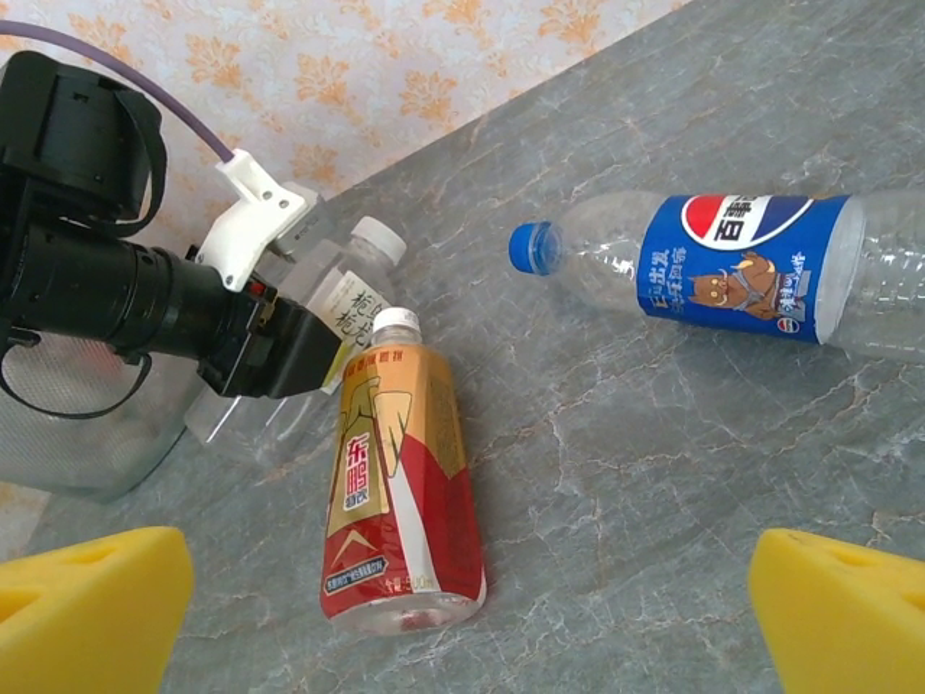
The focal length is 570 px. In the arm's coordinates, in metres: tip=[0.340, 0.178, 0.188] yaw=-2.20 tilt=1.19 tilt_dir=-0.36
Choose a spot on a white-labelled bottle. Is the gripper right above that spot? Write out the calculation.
White-labelled bottle: pixel (344, 297)
Where the gripper would land: (731, 673)
Error right in the image ≈ -0.176 m
Error up in the image ≈ 0.228 m
Image right, in the arm's axes = (cos(yaw), sin(yaw)) = (cos(-2.20), sin(-2.20)) = (-0.589, -0.808)
Image up, in the arm's axes = (-sin(yaw), cos(yaw)) = (0.808, -0.589)
Move = error right · image right + error up · image up = -0.176 · (-0.589, -0.808) + 0.228 · (0.808, -0.589) = (0.288, 0.008) m
Target = tip + move = (0.340, 0.178) + (0.288, 0.008) = (0.628, 0.186) m
Distance to move = √(0.288² + 0.008²) = 0.288 m
Lined up (within 0.02 m)? 0.288 ≥ 0.02, so no
